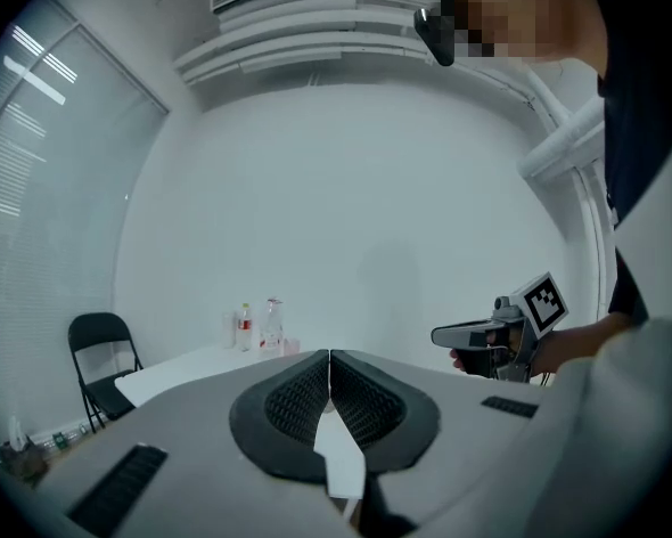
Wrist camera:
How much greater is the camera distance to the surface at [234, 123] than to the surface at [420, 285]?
roughly 172 mm
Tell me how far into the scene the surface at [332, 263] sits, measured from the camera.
roughly 837 mm
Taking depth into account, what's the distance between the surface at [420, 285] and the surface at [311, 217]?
roughly 653 mm
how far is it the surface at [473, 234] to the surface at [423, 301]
roughly 488 mm
